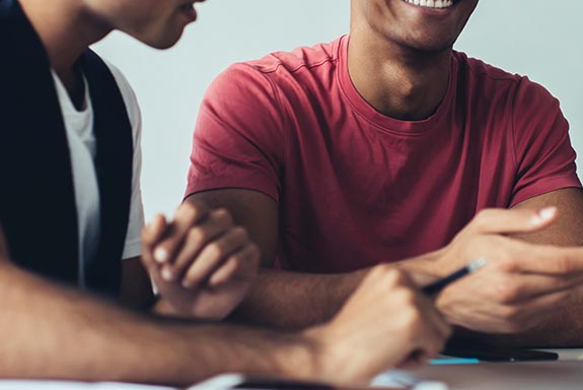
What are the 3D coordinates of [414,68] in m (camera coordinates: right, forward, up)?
(0.22, 1.97, 0.23)

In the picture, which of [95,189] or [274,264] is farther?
[274,264]

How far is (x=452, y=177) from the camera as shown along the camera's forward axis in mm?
1960

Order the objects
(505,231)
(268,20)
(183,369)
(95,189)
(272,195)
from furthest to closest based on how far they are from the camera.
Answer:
(268,20) > (272,195) > (95,189) > (505,231) > (183,369)

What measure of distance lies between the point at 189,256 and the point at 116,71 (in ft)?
1.65

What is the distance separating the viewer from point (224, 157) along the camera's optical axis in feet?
5.97

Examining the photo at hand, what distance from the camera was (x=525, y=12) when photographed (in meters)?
3.91

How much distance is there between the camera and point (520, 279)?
44.8 inches

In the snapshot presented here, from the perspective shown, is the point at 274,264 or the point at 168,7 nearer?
the point at 168,7

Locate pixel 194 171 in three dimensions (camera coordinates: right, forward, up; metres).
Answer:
(-0.16, 1.86, 0.04)

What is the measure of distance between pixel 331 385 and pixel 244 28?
2903 millimetres

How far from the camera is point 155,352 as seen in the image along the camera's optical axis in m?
0.96

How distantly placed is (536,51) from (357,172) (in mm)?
2201

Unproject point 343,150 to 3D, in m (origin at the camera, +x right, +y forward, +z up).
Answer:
(0.09, 1.94, 0.08)

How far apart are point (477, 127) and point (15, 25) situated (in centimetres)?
96

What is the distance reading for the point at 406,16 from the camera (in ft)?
6.42

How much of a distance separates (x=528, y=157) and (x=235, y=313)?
0.68m

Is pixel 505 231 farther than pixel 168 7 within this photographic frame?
No

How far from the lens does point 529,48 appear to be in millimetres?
3922

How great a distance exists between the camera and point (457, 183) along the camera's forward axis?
6.37 ft

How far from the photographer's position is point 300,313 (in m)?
1.55

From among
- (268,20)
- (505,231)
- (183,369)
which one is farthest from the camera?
(268,20)

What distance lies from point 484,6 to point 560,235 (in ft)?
7.32
